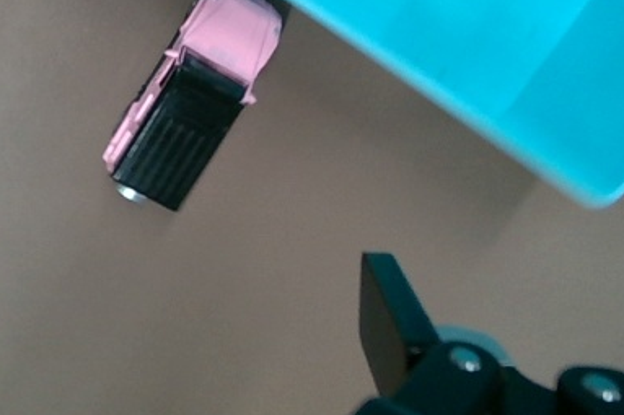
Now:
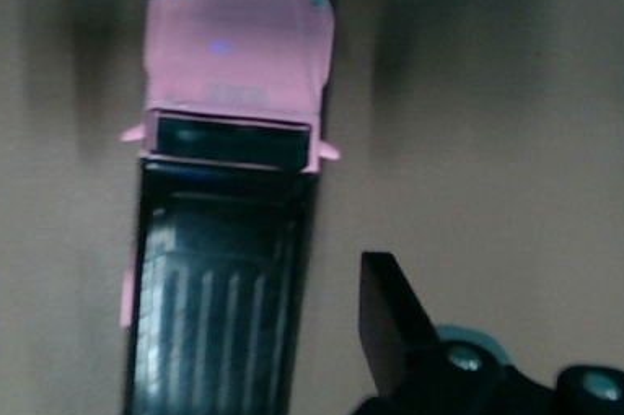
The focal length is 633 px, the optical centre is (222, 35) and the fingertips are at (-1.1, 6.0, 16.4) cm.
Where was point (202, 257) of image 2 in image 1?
[182, 117]
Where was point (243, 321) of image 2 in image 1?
[186, 152]
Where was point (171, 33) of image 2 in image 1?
[206, 17]
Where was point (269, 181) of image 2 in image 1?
[223, 98]
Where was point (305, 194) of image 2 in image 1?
[239, 112]
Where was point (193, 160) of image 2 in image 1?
[195, 77]
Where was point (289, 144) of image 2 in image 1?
[241, 87]
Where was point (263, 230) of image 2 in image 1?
[215, 120]
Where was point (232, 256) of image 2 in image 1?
[195, 122]
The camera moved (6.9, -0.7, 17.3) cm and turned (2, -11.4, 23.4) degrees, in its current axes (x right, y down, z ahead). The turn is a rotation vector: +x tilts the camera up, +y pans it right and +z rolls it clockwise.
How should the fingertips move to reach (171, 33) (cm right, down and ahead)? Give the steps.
In image 1: (206, 17)
Lens distortion: small
With the camera's turn undone = (206, 17) rotated by (-2, 11.4, -23.4) degrees = (328, 21)
Parallax in x = 328 - 171 = 157 px
Pixels from centre = 328 - 222 = 106 px
Depth = (focal length * move right - pixels from centre * move ahead) / parallax = (633 * 6.9 - 106 * 17.3) / 157 = (4367.7 - 1833.8) / 157 = 2533.9 / 157 = 16.1 cm
Right of the camera = (x - centre x) * depth / focal length = (171 - 222) * 16.1 / 633 = -1.3 cm
Down from the camera = (y - centre y) * depth / focal length = (33 - 35) * 16.1 / 633 = -0.1 cm
From the fingertips = (right, down, depth) - fingertips = (-1.3, -0.1, 16.1) - (-1.1, 6.0, 16.4) = (-0.2, -6.1, -0.3) cm
Between the fingers? no
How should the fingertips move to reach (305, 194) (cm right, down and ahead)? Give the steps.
In image 1: (239, 112)
Lens distortion: small
With the camera's turn undone = (239, 112) rotated by (-2, 11.4, -23.4) degrees = (399, 97)
Parallax in y = 97 - 194 = -97 px
Pixels from centre = 97 - 35 = 62 px
Depth = (focal length * move down - pixels from centre * move ahead) / parallax = (633 * (-0.7) - 62 * 17.3) / (-97) = (-443.1 - 1072.6) / (-97) = -1515.7 / (-97) = 15.6 cm
Right of the camera = (x - centre x) * depth / focal length = (305 - 222) * 15.6 / 633 = 2.0 cm
Down from the camera = (y - centre y) * depth / focal length = (194 - 35) * 15.6 / 633 = 3.9 cm
From the fingertips = (right, down, depth) - fingertips = (2.0, 3.9, 15.6) - (-1.1, 6.0, 16.4) = (3.1, -2.1, -0.8) cm
Between the fingers? no
